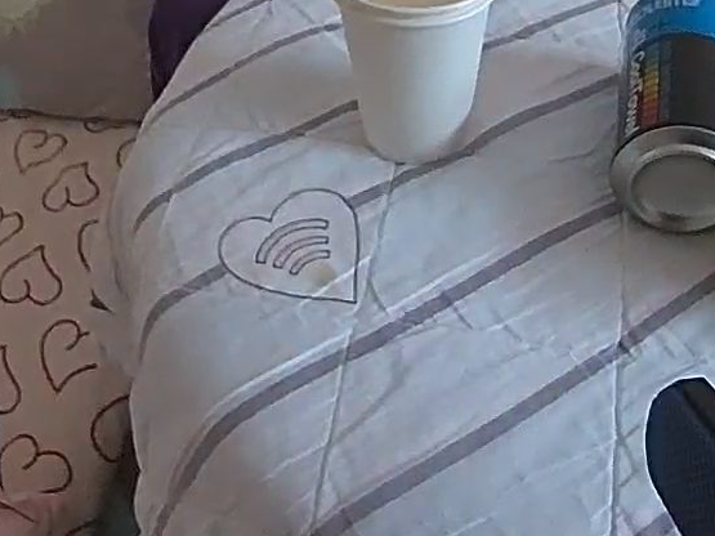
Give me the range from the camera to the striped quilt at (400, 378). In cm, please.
29.9
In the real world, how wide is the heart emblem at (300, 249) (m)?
0.062
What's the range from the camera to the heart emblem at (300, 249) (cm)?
35.0
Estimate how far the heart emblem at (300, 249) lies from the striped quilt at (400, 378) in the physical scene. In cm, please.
7.9
